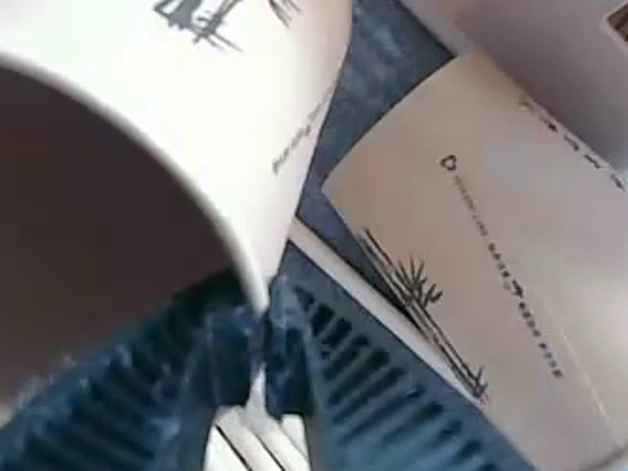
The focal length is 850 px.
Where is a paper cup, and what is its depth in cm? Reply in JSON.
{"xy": [579, 316], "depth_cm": 17.7}
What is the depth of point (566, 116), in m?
0.240
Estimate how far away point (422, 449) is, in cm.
8.9
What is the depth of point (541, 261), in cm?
18.2
